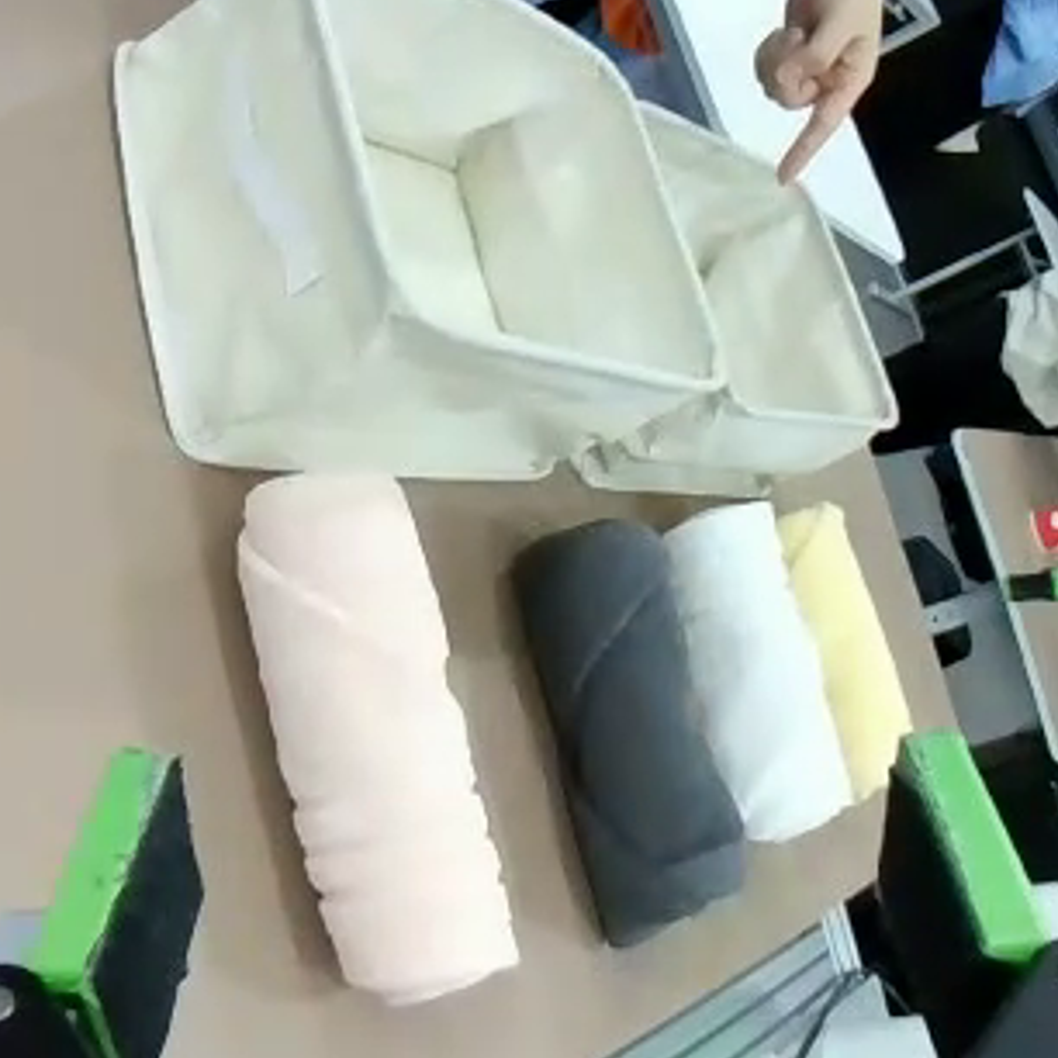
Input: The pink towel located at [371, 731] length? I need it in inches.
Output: Looks like 8.4 inches.
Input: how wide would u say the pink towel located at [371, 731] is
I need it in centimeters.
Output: Just about 7.6 centimeters.
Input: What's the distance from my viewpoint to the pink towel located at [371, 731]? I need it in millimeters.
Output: It's about 476 millimeters away.
